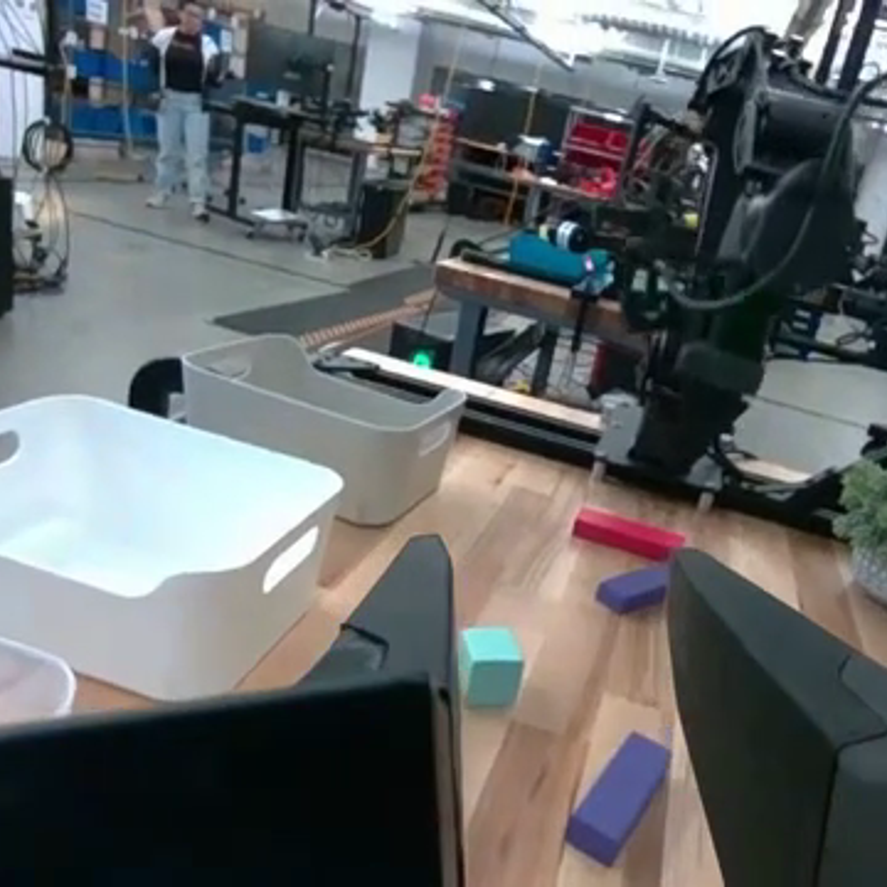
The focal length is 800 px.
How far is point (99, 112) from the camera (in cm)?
471.0
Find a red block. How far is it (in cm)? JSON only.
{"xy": [604, 528], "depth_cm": 65.1}
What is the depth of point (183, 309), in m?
3.92
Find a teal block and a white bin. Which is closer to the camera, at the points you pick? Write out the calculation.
Teal block: at (489, 649), depth ≈ 43.1 cm
White bin: at (277, 405), depth ≈ 57.2 cm
Depths: 43.1 < 57.2
Closer to the camera: teal block
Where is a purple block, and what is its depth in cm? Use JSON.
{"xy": [604, 821], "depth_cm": 35.8}
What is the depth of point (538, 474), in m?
0.76
